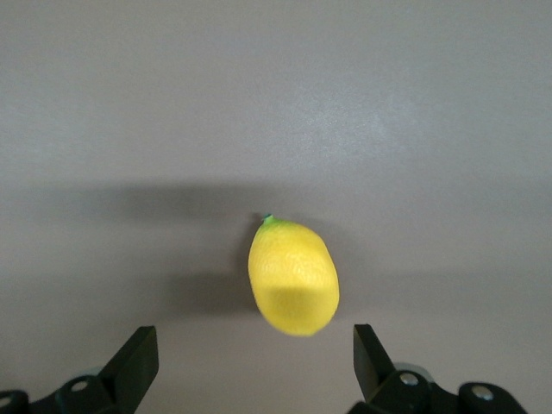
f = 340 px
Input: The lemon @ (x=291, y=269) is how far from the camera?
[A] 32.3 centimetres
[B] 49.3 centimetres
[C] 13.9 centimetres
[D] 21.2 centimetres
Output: [D]
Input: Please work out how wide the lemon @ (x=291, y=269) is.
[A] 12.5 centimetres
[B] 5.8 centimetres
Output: [B]
